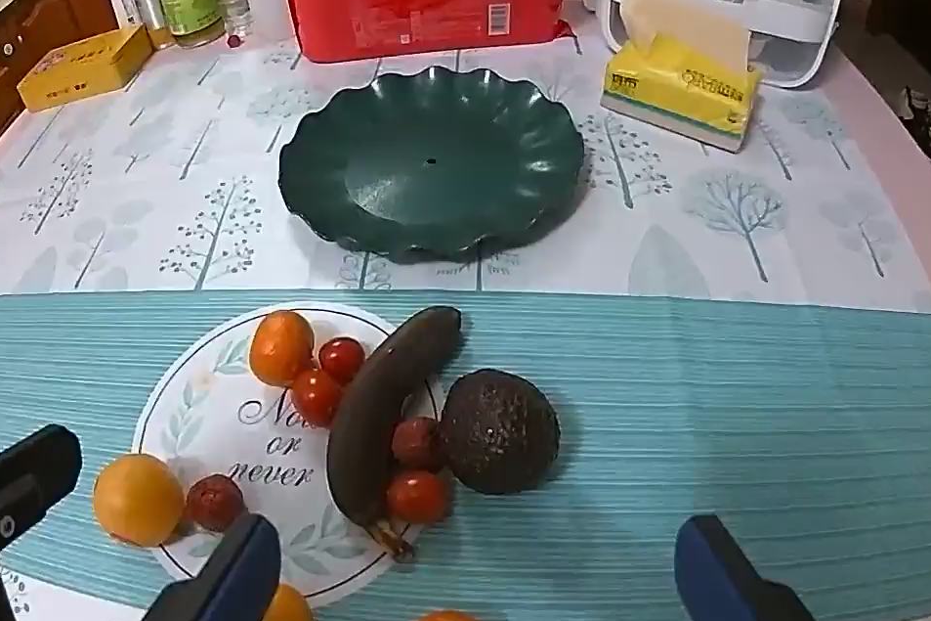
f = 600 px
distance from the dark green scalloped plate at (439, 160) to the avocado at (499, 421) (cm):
26.2
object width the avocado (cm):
5.8
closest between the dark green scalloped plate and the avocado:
avocado
